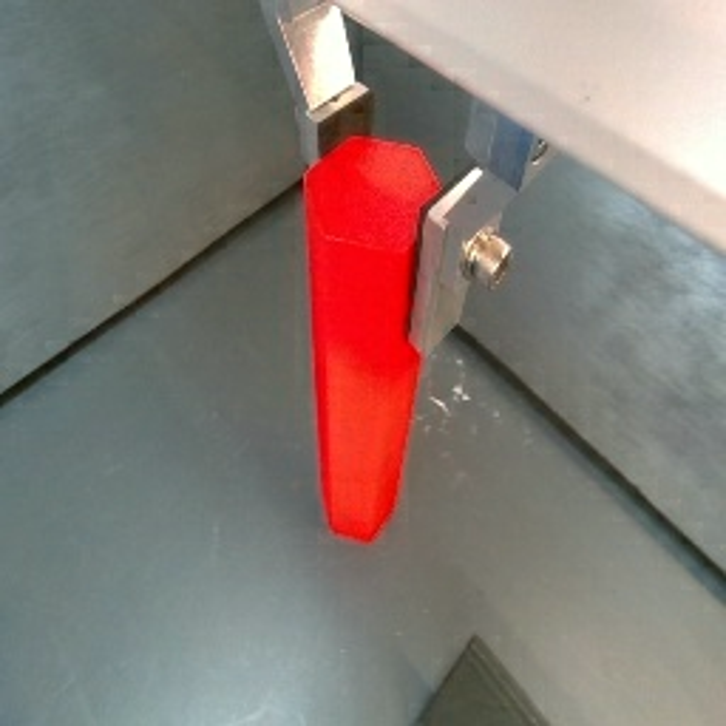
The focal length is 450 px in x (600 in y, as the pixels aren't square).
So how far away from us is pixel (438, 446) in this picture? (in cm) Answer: About 26.0 cm.
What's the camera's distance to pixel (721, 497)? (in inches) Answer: About 8.8 in.
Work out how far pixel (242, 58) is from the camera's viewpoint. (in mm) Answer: About 321 mm.
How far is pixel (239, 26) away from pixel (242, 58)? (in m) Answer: About 0.016 m.
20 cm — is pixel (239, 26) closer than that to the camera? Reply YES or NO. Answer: NO.
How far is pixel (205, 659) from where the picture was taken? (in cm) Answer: About 20.4 cm.
